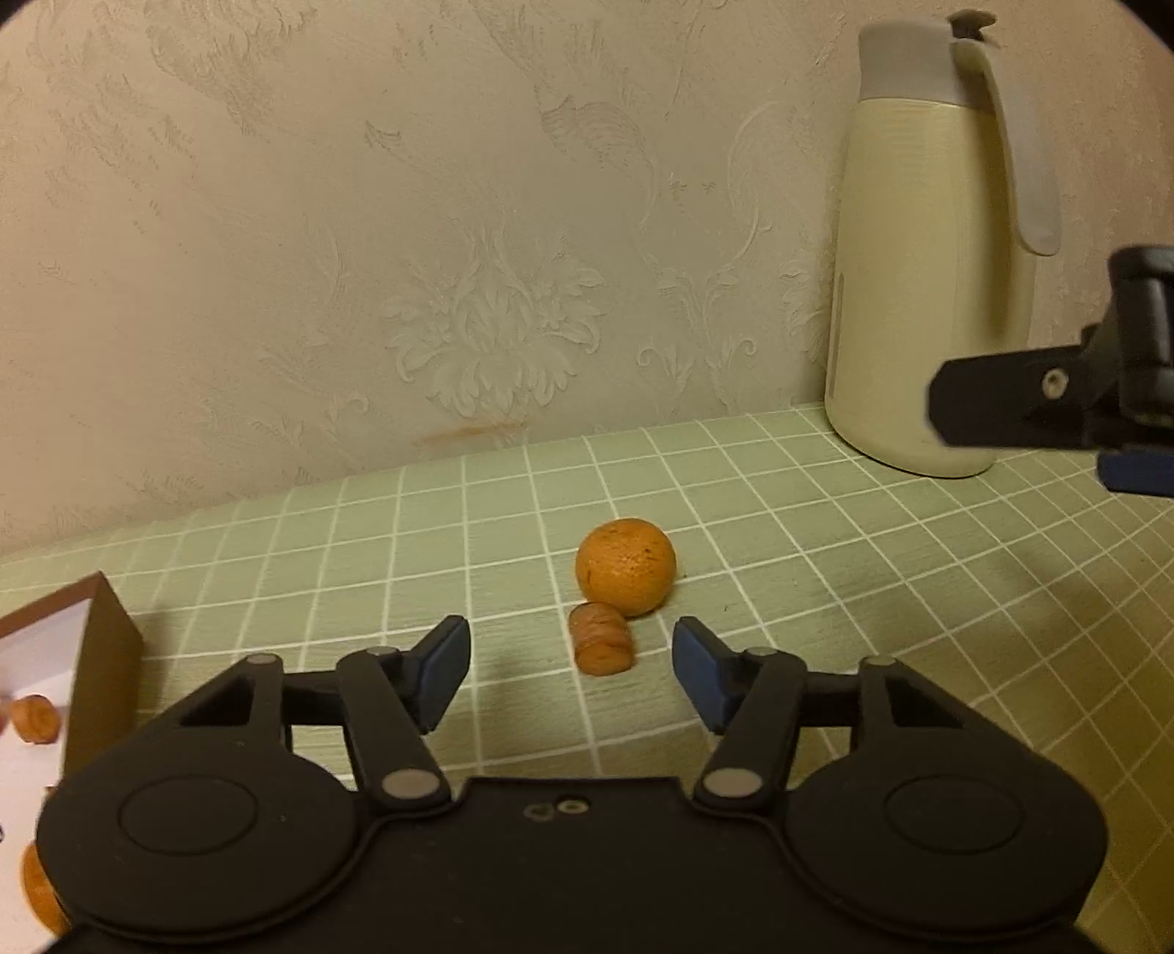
1. I'm wondering whether the small orange fruit located at column 625, row 564 is less wide than 2.4 inches. (Y/N)
Y
